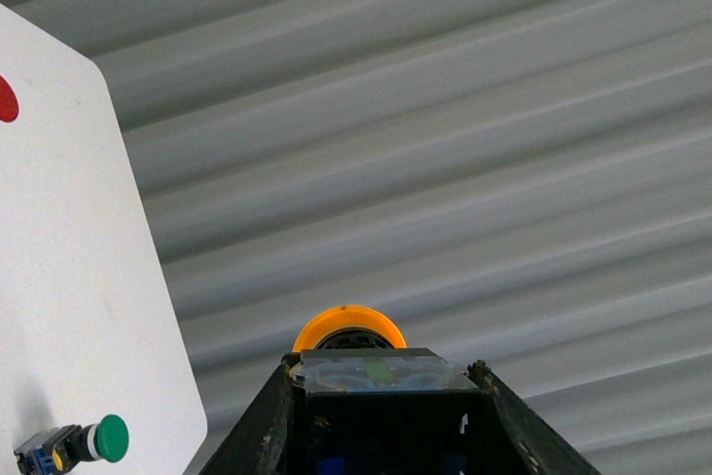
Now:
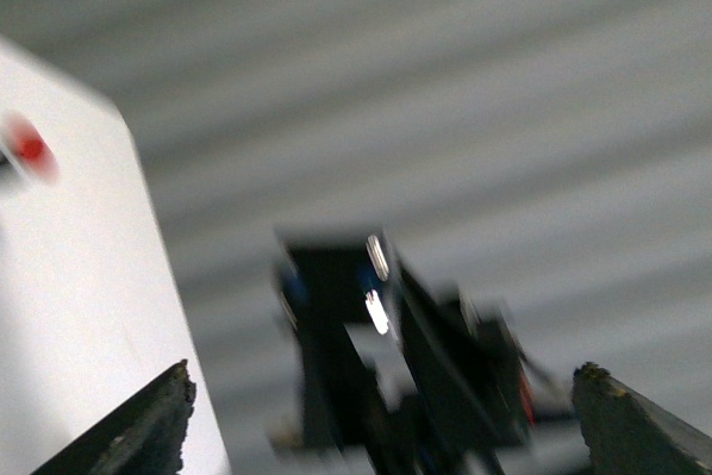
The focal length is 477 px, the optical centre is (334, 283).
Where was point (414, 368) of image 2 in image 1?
moved
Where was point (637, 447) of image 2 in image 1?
on the gripper
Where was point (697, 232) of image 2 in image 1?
[622, 138]
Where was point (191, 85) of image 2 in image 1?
out of view
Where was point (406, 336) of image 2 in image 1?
moved
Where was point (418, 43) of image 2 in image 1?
out of view
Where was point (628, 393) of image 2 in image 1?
on the gripper
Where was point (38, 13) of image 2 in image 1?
out of view
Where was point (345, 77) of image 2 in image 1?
out of view
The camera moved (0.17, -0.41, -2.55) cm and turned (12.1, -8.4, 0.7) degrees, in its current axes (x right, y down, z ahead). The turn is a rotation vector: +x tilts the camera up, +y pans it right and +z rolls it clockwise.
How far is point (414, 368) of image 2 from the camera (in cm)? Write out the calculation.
Match in image 1: it moved, so can't triangulate
Estimated depth ≈ 20.1 cm
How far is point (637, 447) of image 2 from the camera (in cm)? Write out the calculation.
Match in image 1: it moves with the camera, so can't triangulate
Estimated depth ≈ 7.9 cm
